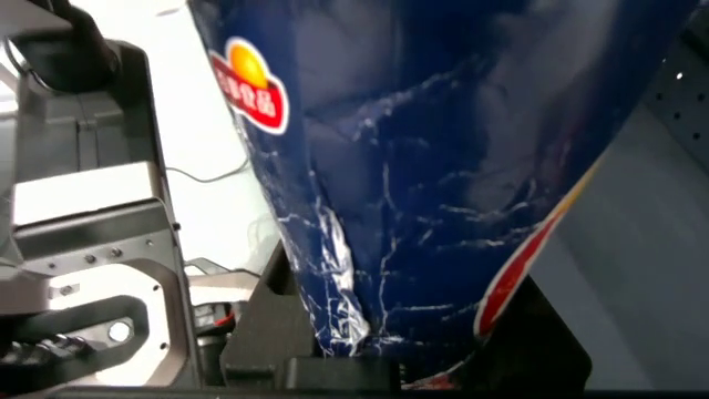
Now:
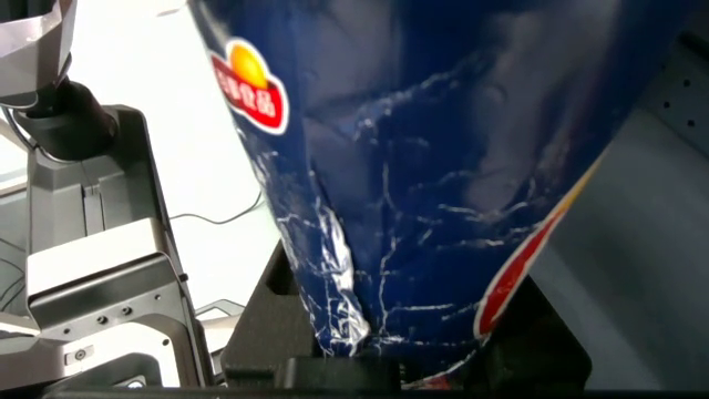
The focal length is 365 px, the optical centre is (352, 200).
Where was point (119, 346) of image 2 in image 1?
[106, 286]
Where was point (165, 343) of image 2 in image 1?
[155, 288]
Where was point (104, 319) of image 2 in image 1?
[92, 258]
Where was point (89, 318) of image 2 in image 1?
[76, 256]
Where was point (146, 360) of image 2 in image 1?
[135, 303]
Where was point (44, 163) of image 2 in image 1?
[38, 90]
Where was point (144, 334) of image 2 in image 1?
[134, 277]
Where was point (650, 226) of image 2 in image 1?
[647, 226]
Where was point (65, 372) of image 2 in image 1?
[50, 306]
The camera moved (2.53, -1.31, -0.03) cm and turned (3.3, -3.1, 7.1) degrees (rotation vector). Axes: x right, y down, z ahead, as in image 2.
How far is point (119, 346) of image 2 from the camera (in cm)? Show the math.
In image 1: (106, 286)
Lens distortion: small
Corrected for the turn = (106, 286) rotated by (-3.3, 3.1, -7.1) degrees = (143, 333)
Shift in x = 143 - 119 = 24 px
Pixels from centre = 143 - 352 = -209 px
Depth = (focal length × move right - pixels from centre × move ahead) / shift = (365 × 2.53 - (-209) × (-0.03)) / 24 = (923.45 - 6.27) / 24 = 917.18 / 24 = 38.2 cm
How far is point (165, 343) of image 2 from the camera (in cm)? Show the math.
In image 1: (155, 288)
Lens distortion: small
Corrected for the turn = (155, 288) rotated by (-3.3, 3.1, -7.1) degrees = (190, 330)
Shift in x = 190 - 165 = 25 px
Pixels from centre = 190 - 352 = -162 px
Depth = (focal length × move right - pixels from centre × move ahead) / shift = (365 × 2.53 - (-162) × (-0.03)) / 25 = (923.45 - 4.86) / 25 = 918.59 / 25 = 36.7 cm
